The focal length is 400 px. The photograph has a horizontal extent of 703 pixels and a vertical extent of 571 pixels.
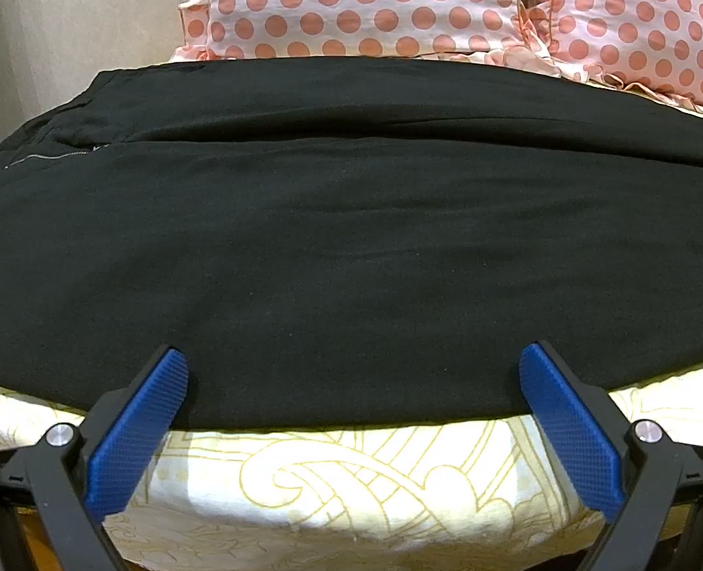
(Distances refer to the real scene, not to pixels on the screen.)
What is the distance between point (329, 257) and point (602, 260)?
11.2 centimetres

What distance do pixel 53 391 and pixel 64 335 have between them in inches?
0.89

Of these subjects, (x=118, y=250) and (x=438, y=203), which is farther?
(x=438, y=203)

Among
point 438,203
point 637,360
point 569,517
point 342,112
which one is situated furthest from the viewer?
point 342,112

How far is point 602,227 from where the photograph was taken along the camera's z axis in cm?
15.9

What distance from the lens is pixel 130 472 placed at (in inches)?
2.89

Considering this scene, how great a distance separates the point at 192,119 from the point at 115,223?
0.113 m

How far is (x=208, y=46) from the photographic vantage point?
1.459 ft

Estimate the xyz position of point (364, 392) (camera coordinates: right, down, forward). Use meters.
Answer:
(0.003, 0.029, 0.107)

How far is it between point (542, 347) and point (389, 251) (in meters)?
0.069

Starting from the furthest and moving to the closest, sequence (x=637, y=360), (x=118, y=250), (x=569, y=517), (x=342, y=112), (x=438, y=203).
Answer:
1. (x=342, y=112)
2. (x=438, y=203)
3. (x=118, y=250)
4. (x=637, y=360)
5. (x=569, y=517)

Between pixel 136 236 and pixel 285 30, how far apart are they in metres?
0.381

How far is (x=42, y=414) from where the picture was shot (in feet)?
0.319

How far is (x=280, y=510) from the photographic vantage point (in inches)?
3.37

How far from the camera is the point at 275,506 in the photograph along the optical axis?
8.6cm

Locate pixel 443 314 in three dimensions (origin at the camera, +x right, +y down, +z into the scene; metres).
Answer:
(0.029, 0.010, 0.126)

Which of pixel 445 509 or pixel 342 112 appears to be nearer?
pixel 445 509

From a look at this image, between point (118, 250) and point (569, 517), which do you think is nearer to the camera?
point (569, 517)

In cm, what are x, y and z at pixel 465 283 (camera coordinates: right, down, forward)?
(4.0, 0.0, 13.7)

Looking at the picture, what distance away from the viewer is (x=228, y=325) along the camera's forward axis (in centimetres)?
12.3

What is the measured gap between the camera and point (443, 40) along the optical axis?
1.308 feet

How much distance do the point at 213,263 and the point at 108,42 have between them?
69.1 cm

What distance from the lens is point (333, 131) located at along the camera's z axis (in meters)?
0.232
